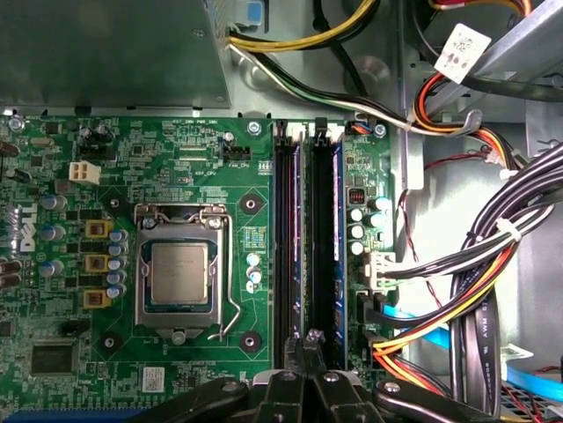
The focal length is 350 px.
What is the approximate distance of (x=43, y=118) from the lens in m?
0.20

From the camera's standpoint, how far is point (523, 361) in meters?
0.21

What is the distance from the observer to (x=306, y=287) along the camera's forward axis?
19.0 cm

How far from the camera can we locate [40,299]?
0.614 ft

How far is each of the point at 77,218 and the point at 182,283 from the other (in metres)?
0.07

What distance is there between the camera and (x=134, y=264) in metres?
0.19

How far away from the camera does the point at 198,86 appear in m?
0.18

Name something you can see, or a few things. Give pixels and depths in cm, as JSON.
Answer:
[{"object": "processor socket", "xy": [181, 273], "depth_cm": 18.6}]

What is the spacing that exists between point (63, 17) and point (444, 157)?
207 millimetres

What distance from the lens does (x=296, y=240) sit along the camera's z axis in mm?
190

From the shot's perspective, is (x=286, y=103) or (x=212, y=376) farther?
(x=286, y=103)

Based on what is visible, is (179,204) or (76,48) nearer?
(76,48)

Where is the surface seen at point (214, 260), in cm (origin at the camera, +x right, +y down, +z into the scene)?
(-3.6, 2.4, 18.8)

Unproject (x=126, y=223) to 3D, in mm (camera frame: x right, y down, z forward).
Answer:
(-85, 4, 192)

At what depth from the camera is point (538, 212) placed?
0.14m

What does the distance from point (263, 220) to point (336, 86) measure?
0.10 m

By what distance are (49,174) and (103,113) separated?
0.05m
